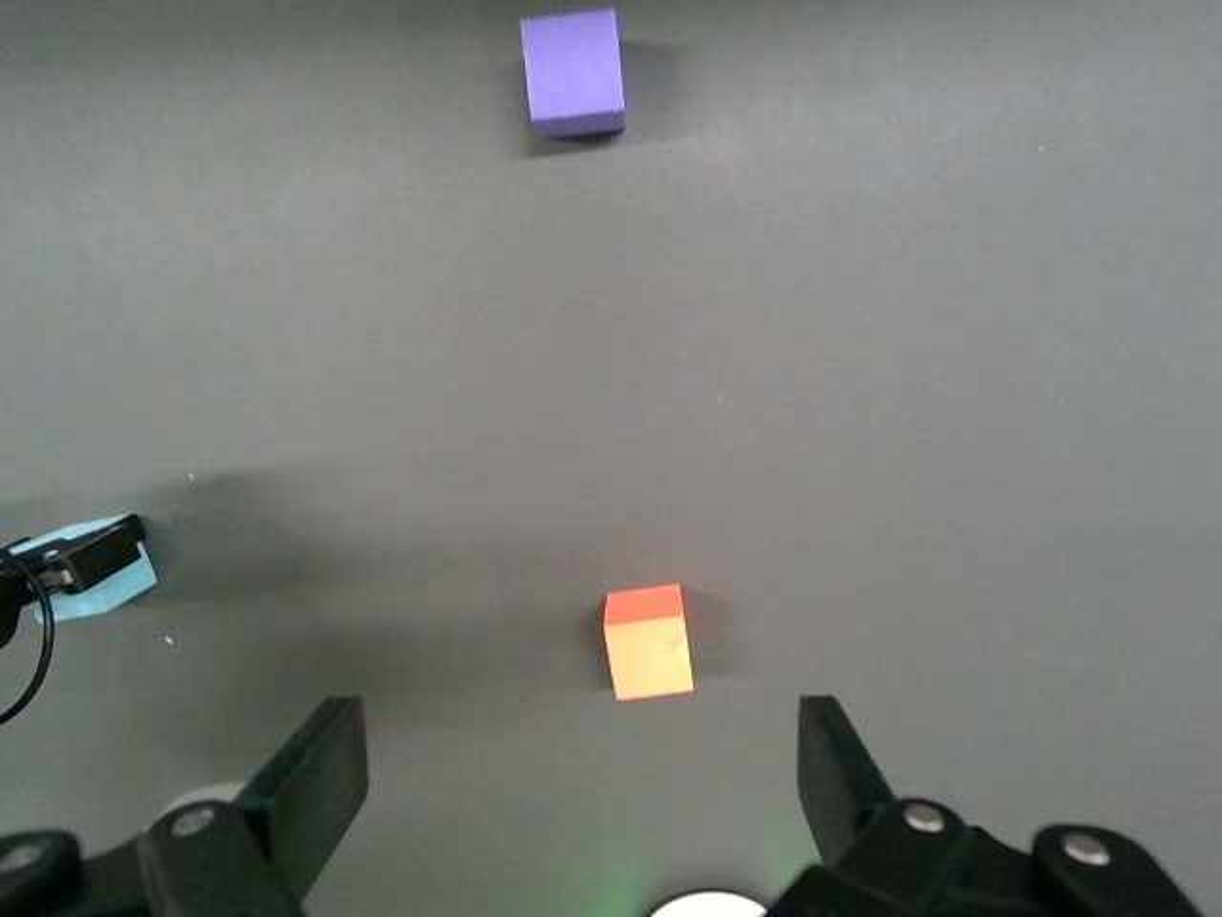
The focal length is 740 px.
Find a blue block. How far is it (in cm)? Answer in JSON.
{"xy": [109, 593], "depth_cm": 56.8}
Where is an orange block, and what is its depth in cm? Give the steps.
Location: (648, 644)
Endpoints: (639, 590), (654, 697)
Span in the image = √((654 - 639)² + (697 - 590)²) = 108 px
Actual span ≈ 8.4 cm
Distance from the camera = focal length · actual span / span in the image = 740 · 8.4 / 108 = 57.6 cm
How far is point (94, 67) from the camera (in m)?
0.529
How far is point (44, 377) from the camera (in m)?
0.582
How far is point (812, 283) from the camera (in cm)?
54.7
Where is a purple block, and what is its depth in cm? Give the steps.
Location: (573, 71)
Endpoints: (526, 79), (621, 70)
Span in the image = √((621 - 526)² + (79 - 70)²) = 95 px
Actual span ≈ 6.2 cm
Distance from the camera = focal length · actual span / span in the image = 740 · 6.2 / 95 = 48.3 cm
